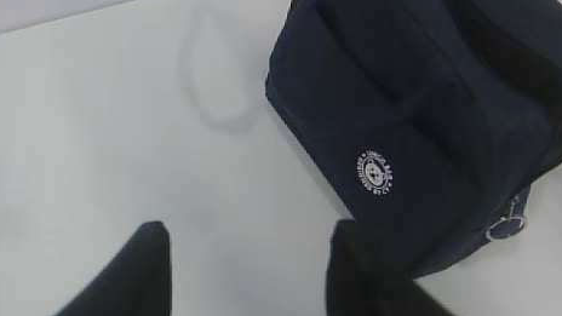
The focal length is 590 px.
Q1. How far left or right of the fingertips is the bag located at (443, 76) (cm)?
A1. 11.7 to the right

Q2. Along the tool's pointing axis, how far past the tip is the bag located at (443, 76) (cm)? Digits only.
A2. 23.4

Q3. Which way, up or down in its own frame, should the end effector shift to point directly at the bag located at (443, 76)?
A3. down

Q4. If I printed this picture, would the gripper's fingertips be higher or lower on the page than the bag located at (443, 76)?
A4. lower

